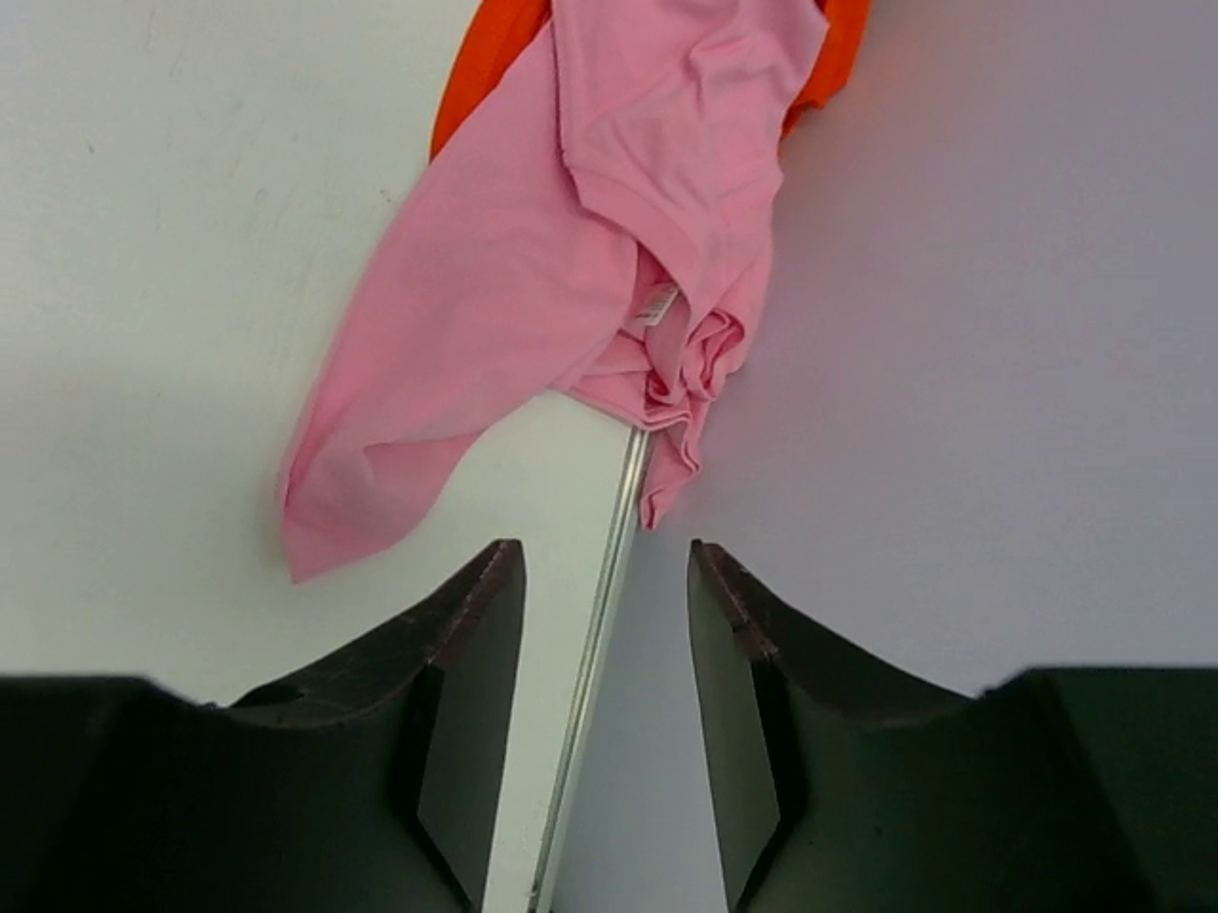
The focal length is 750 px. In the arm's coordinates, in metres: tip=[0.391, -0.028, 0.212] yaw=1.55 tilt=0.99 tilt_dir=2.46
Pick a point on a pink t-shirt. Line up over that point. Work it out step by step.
Pink t-shirt: pixel (571, 248)
Where the gripper would land: (255, 458)
Error right in the picture ≈ 0.145 m
Error up in the picture ≈ 0.092 m
Picture right, in the arm's axes = (cos(yaw), sin(yaw)) = (cos(1.55), sin(1.55)) = (0.021, 1.000)
Picture up, in the arm's axes = (-sin(yaw), cos(yaw)) = (-1.000, 0.021)
Move = error right × picture right + error up × picture up = 0.145 × (0.021, 1.000) + 0.092 × (-1.000, 0.021) = (-0.089, 0.147) m
Goal = tip + move = (0.391, -0.028) + (-0.089, 0.147) = (0.302, 0.119) m
Distance to move = √((-0.089)² + 0.147²) = 0.172 m
Lined up before the move (within 0.02 m)? 0.172 ≥ 0.02, so no
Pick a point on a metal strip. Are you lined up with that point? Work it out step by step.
Metal strip: pixel (600, 628)
Where the gripper would land: (255, 458)
Error right in the picture ≈ 0.194 m
Error up in the picture ≈ -0.124 m
Picture right, in the arm's axes = (cos(yaw), sin(yaw)) = (cos(1.55), sin(1.55)) = (0.021, 1.000)
Picture up, in the arm's axes = (-sin(yaw), cos(yaw)) = (-1.000, 0.021)
Move = error right × picture right + error up × picture up = 0.194 × (0.021, 1.000) + (-0.124) × (-1.000, 0.021) = (0.128, 0.191) m
Goal = tip + move = (0.391, -0.028) + (0.128, 0.191) = (0.519, 0.163) m
Distance to move = √(0.128² + 0.191²) = 0.230 m
Lined up (within 0.02 m)? 0.230 ≥ 0.02, so no
